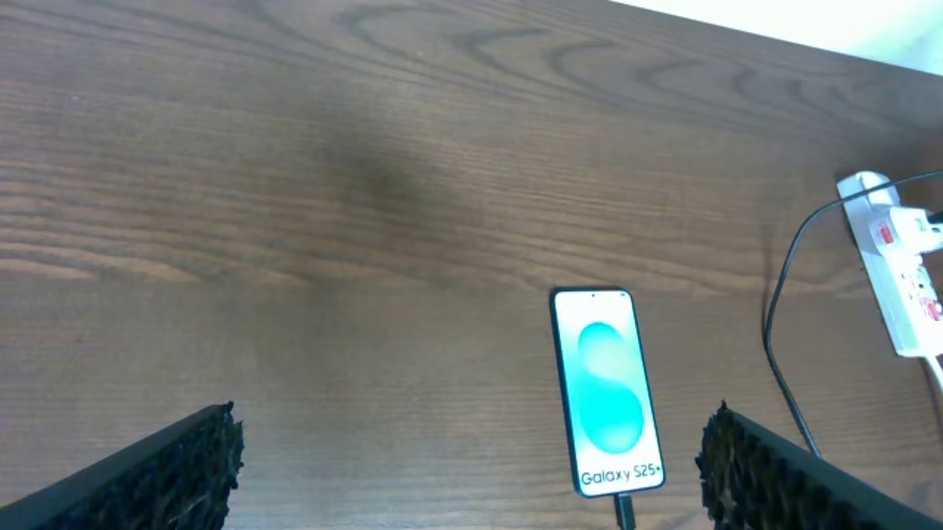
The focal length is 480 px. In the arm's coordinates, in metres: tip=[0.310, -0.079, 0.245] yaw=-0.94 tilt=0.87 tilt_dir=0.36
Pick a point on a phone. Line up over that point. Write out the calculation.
Phone: pixel (597, 339)
Spot straight below the gripper: (359, 447)
Gap right in the picture: about 0.180 m
Gap up in the picture: about 0.084 m
Picture right, in the arm's axes = (cos(yaw), sin(yaw)) = (cos(-0.94), sin(-0.94)) = (0.590, -0.808)
Picture up, in the arm's axes = (-sin(yaw), cos(yaw)) = (0.808, 0.590)
Move = gap right * picture right + gap up * picture up = 0.180 * (0.590, -0.808) + 0.084 * (0.808, 0.590) = (0.174, -0.096) m
Goal = tip + move = (0.310, -0.079) + (0.174, -0.096) = (0.484, -0.175) m
Length of the move = sqrt(0.174^2 + (-0.096)^2) = 0.199 m
Lined up before the move (within 0.02 m)? 0.199 >= 0.02, so no
